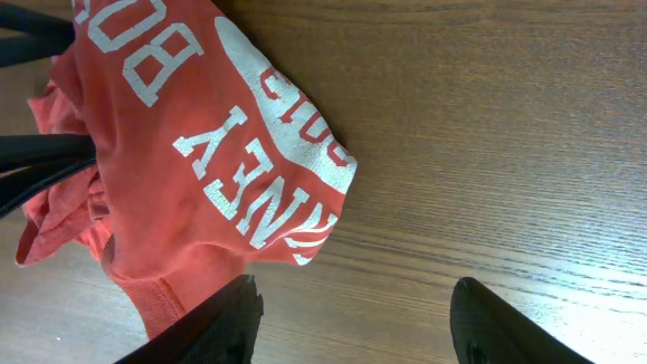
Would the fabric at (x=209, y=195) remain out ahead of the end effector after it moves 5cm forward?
Yes
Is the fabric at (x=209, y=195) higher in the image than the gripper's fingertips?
Yes
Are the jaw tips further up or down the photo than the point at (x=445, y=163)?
Down
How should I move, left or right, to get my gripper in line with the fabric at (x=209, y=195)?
Left
